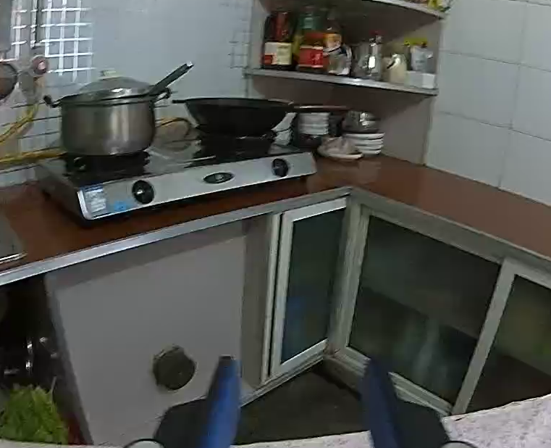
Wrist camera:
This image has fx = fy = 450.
the point at (489, 24) depth beyond the point at (503, 356)	0.35 m
the point at (526, 56) depth beyond the point at (153, 132)	0.31 m
the point at (435, 114) depth beyond the point at (399, 310)	0.32 m
straight-line distance the point at (399, 310) to the point at (435, 114)	0.83 m
distance between the point at (503, 356) and the point at (489, 24)	1.20 m
